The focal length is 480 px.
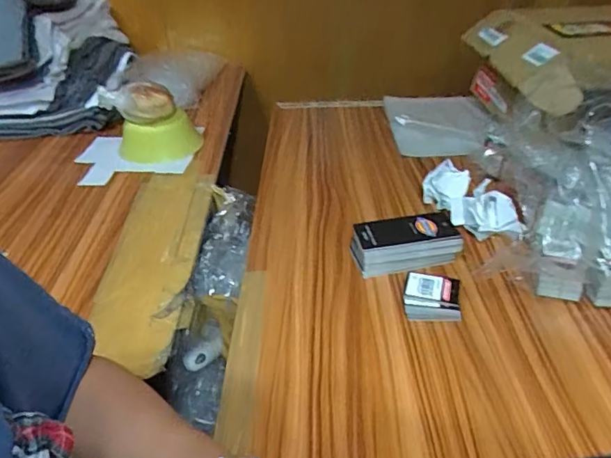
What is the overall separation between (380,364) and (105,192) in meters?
0.476

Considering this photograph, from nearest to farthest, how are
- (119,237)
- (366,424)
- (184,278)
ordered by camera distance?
1. (366,424)
2. (184,278)
3. (119,237)

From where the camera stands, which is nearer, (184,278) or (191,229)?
(184,278)

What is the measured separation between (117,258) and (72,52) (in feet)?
1.696

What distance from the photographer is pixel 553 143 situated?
0.515 metres

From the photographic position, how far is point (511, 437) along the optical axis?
0.366 meters

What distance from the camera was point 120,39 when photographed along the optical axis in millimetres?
1093

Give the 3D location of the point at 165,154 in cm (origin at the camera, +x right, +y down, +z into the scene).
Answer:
(-22.3, -11.9, 77.1)

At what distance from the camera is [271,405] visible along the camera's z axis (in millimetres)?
402

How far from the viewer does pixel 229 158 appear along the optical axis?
1.006 m

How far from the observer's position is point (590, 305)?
1.564 feet

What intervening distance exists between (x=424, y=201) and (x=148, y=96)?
0.436m

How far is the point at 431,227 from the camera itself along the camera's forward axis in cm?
53.8

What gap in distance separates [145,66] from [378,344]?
31.13 inches

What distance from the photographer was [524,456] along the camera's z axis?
0.354m

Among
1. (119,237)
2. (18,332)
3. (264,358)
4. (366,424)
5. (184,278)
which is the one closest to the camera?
(18,332)

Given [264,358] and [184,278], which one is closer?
[264,358]

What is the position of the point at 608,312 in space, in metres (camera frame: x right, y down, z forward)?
(0.296, 0.081, 0.472)

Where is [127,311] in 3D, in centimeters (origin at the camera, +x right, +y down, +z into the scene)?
(-18.4, 8.5, 49.9)

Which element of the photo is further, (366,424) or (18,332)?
(366,424)

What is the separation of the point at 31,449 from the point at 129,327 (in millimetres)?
285

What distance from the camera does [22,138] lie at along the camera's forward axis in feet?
2.814

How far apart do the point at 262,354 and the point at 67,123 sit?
649mm
